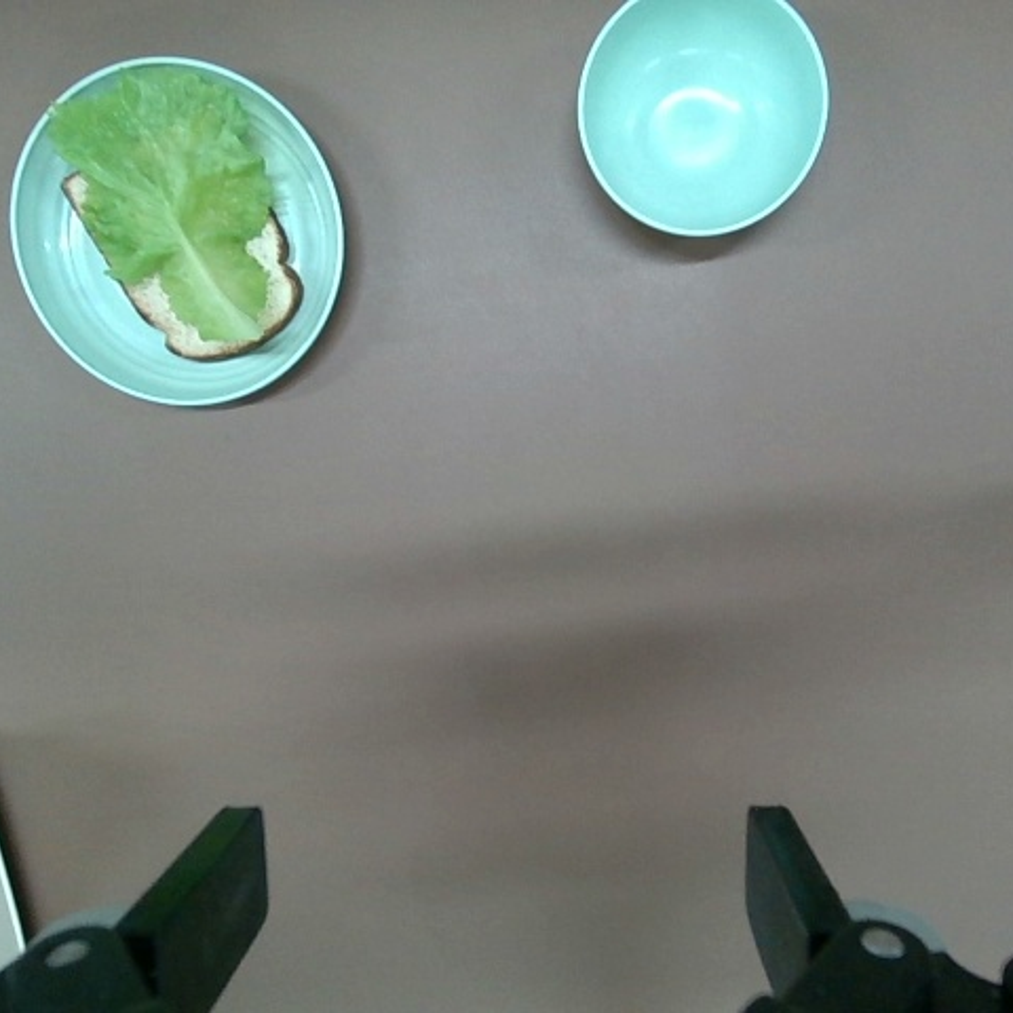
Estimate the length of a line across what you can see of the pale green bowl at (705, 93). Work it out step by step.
Real size ≈ 13.5 cm
Edge pixels: (579, 118), (826, 118)
Size in the image = 826 − 579 = 247 px
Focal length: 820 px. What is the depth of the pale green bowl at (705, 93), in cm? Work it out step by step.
Distance = focal length × real size / size in the image = 820 × 13.5 / 247 = 44.8 cm
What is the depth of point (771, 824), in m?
0.138
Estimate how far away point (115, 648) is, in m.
0.554
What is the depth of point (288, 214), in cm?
49.8
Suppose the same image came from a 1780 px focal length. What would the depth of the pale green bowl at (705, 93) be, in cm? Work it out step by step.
Distance = focal length × real size / size in the image = 1780 × 13.5 / 247 = 97.3 cm
